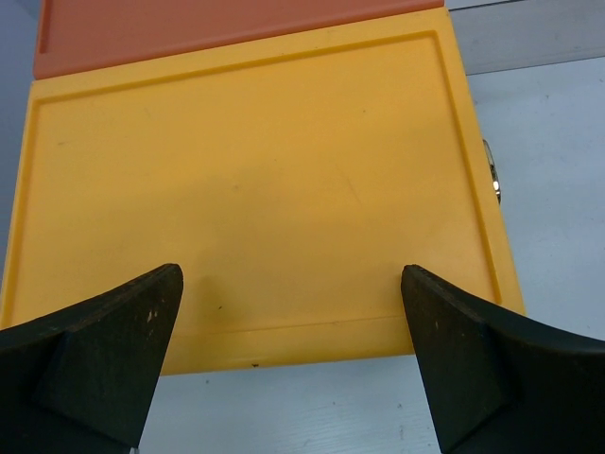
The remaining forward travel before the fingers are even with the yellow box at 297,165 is 5.3 cm.
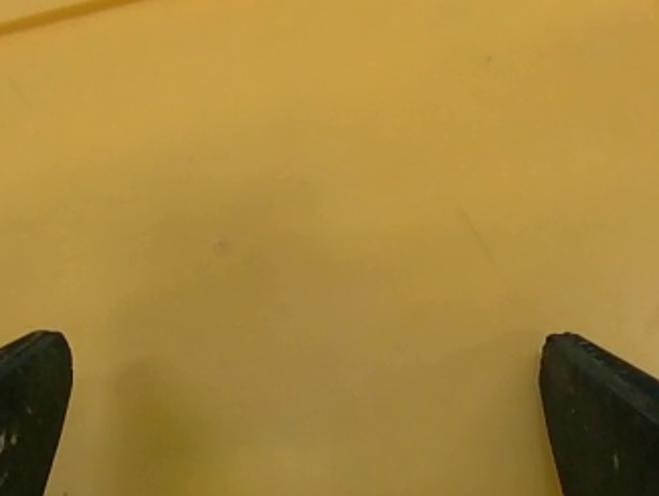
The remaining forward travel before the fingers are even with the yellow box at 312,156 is 4.7 cm.
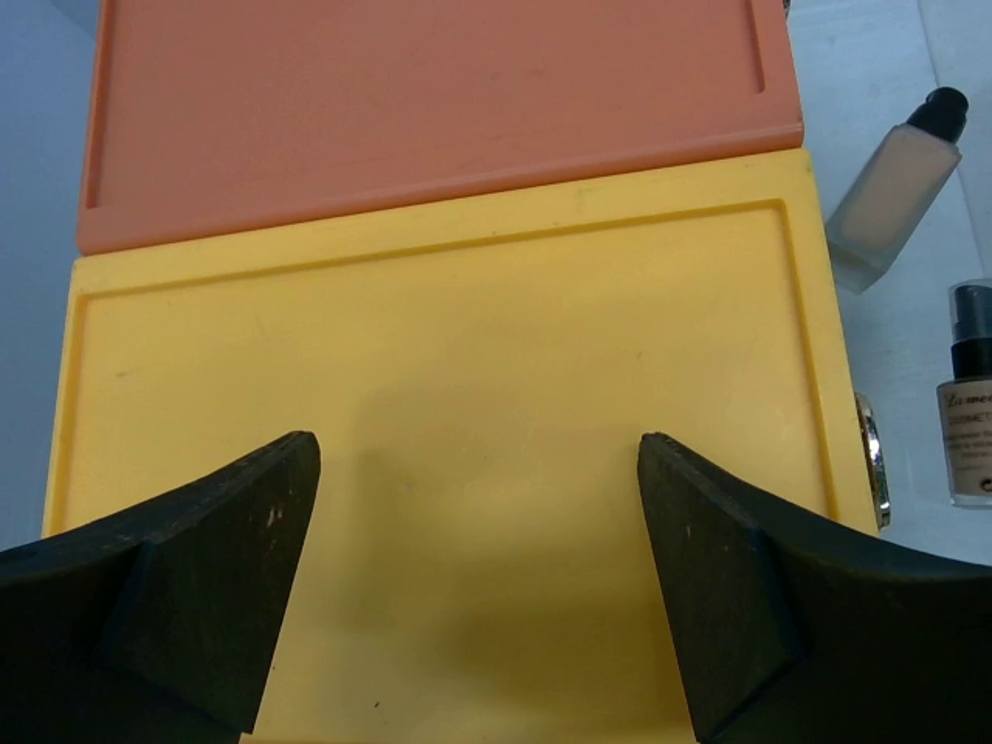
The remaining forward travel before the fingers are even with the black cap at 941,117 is 18.1 cm.
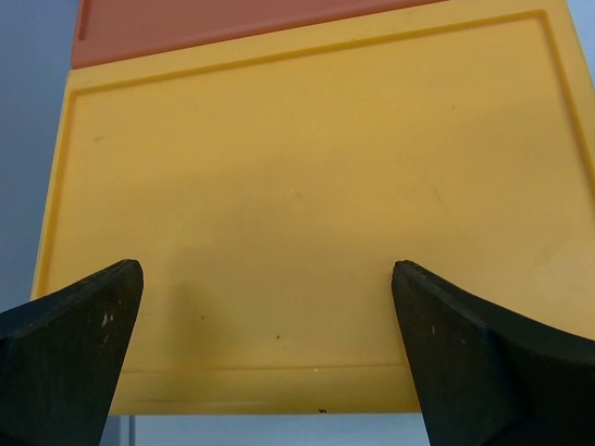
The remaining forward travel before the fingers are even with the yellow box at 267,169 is 4.9 cm.
